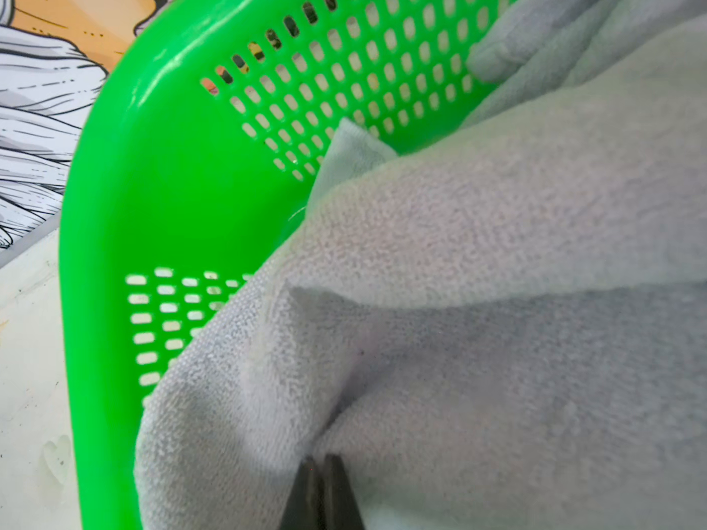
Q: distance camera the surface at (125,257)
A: The camera is 120 millimetres from the surface at (125,257).
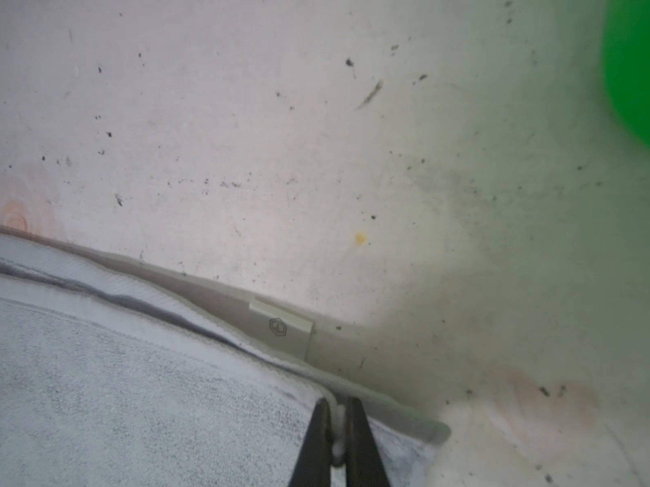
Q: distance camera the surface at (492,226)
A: The camera is 93 millimetres from the surface at (492,226).
